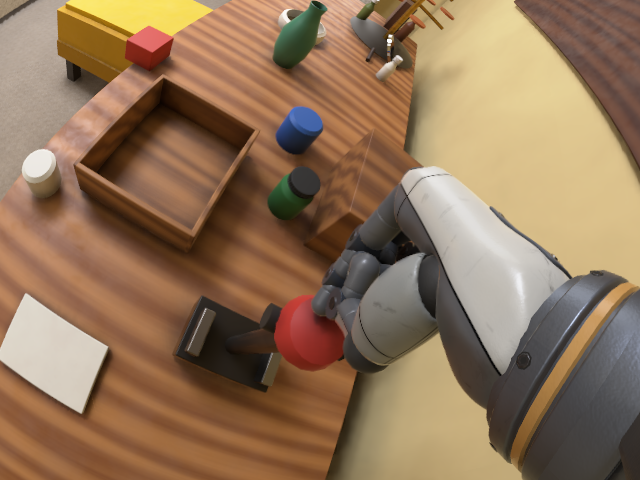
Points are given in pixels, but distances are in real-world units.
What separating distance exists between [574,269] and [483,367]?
1.475 feet

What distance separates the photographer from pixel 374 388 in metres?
0.624

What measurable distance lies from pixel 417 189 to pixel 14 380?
0.489 m

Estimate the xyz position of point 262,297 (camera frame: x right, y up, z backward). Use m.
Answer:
(-0.087, -0.087, -0.466)

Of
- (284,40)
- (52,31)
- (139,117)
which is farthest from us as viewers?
(52,31)

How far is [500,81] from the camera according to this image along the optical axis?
746 mm

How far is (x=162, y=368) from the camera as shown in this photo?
1.166ft

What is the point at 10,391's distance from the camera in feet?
0.745

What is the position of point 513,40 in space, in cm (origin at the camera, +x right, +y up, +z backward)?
(64.6, 66.6, -76.0)

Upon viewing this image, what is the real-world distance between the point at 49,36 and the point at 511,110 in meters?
2.425

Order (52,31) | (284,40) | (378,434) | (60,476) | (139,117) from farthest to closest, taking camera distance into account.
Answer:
(52,31), (284,40), (378,434), (139,117), (60,476)

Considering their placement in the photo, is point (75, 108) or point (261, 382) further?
point (75, 108)

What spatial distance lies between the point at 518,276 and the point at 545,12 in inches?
43.71

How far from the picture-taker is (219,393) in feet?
1.252

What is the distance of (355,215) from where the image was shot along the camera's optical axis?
427 millimetres

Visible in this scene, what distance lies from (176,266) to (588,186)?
2.183 feet

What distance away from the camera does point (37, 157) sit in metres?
0.300

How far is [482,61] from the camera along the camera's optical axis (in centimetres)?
89.2

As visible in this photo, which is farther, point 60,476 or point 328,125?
point 328,125

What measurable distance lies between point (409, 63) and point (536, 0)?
0.567m

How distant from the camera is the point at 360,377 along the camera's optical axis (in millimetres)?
687

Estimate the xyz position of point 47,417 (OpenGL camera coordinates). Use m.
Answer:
(-0.346, -0.226, -0.246)

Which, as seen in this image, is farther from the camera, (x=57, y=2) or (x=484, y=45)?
(x=57, y=2)
